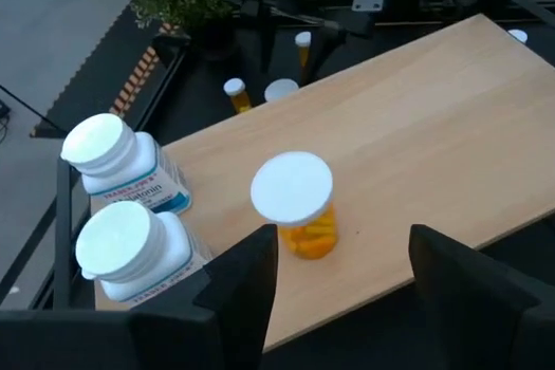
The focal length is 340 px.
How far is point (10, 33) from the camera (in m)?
2.62
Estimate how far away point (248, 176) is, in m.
0.27
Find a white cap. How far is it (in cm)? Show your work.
Pixel: (292, 184)
Edges: (251, 188), (332, 188)
Apparent size = 332 − 251 = 81 px
Real size ≈ 4.4 cm
Depth = focal length × real size / apparent size = 340 × 4.4 / 81 = 18.5 cm
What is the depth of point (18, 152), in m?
1.93
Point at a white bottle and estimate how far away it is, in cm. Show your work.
Pixel: (125, 167)
Edges: (96, 197), (158, 144)
Apparent size = √((158 − 96)² + (197 − 144)²) = 82 px
Real size ≈ 5.1 cm
Depth = focal length × real size / apparent size = 340 × 5.1 / 82 = 21.1 cm
